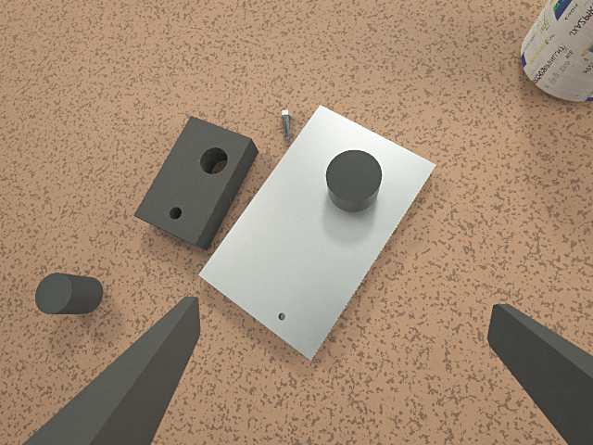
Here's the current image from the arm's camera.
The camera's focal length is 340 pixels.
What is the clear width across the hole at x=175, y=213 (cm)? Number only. 0.9
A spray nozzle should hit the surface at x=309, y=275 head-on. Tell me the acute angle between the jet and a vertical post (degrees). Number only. 0
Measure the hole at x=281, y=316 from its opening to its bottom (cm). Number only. 0.7
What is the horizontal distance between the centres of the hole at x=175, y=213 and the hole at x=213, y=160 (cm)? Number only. 4.6
